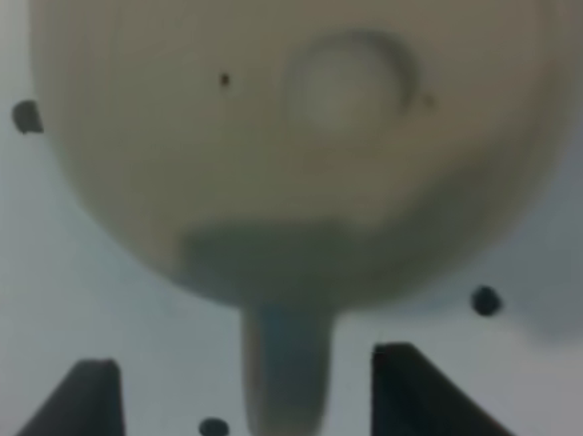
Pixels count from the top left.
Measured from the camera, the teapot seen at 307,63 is 16.7 cm away.
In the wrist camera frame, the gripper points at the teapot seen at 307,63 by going up.
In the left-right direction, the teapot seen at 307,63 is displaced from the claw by 1.8 cm right.
